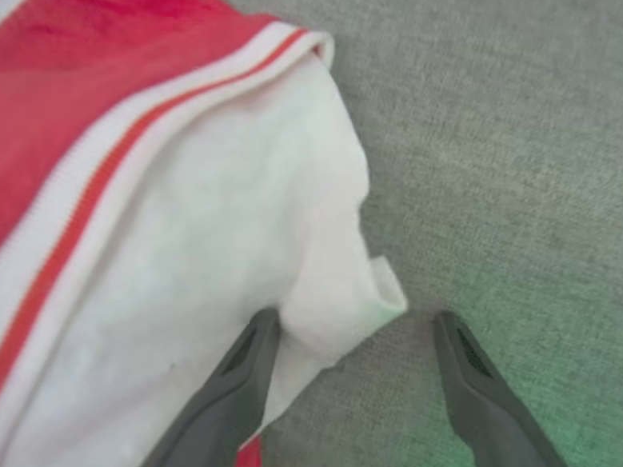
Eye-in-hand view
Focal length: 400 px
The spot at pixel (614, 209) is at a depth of ten centimetres.
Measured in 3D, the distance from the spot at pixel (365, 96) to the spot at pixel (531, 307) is eight centimetres.
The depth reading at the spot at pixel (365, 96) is twelve centimetres.
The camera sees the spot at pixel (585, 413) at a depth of ten centimetres.
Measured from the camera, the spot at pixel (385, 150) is eleven centimetres away.
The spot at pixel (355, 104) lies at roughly twelve centimetres from the camera.
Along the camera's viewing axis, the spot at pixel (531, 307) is ten centimetres out.
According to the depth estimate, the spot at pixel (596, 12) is eleven centimetres from the camera.
